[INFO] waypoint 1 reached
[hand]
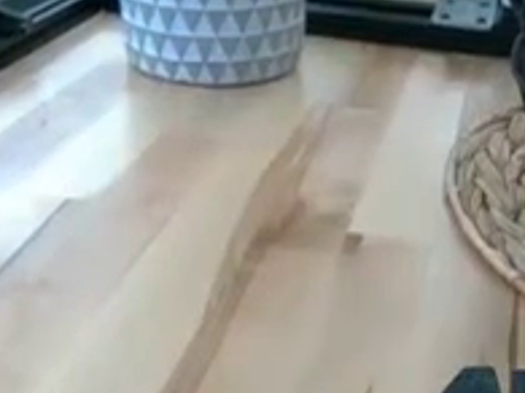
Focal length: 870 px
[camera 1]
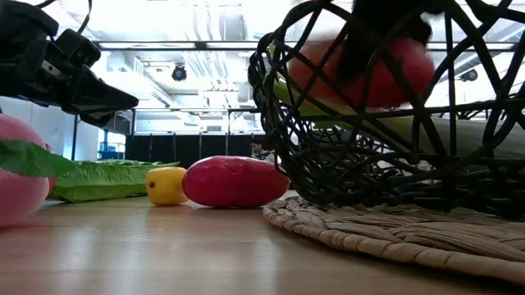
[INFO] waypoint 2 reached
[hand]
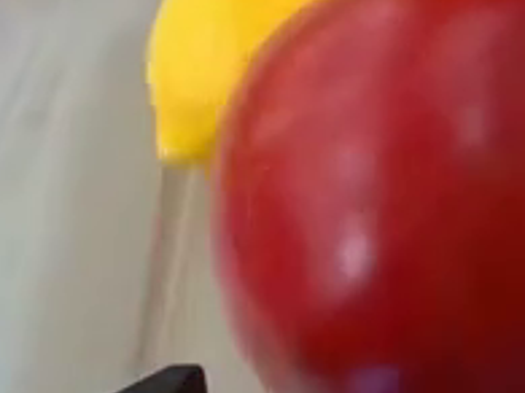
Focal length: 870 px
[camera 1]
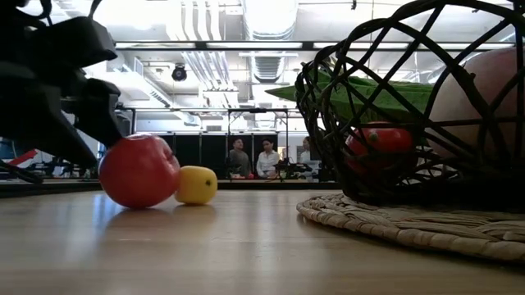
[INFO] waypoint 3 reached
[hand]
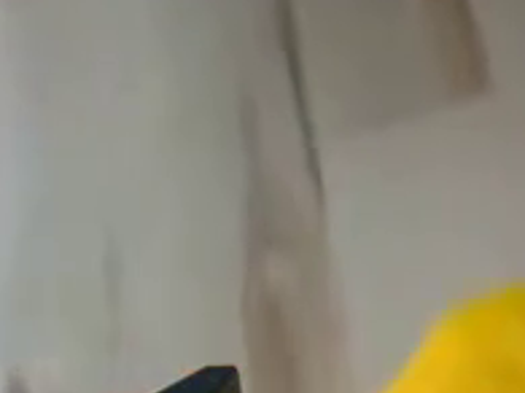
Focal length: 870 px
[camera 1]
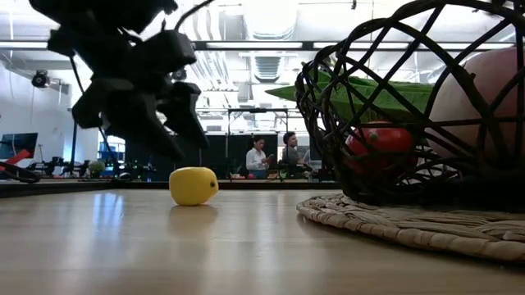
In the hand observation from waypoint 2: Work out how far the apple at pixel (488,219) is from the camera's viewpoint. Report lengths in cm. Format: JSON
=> {"value_cm": 8.0}
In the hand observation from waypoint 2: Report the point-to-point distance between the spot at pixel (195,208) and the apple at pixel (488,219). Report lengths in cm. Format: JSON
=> {"value_cm": 11.9}
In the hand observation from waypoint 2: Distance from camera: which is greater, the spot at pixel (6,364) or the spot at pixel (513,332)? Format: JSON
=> {"value": "spot at pixel (6,364)"}
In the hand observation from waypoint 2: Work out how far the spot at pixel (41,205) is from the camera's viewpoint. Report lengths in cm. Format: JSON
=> {"value_cm": 20.5}
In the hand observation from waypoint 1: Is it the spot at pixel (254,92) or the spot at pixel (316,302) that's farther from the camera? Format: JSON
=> {"value": "spot at pixel (254,92)"}
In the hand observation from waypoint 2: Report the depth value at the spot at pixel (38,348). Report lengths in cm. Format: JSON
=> {"value_cm": 18.5}
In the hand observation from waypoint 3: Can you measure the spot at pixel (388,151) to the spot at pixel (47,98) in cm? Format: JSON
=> {"value_cm": 10.8}
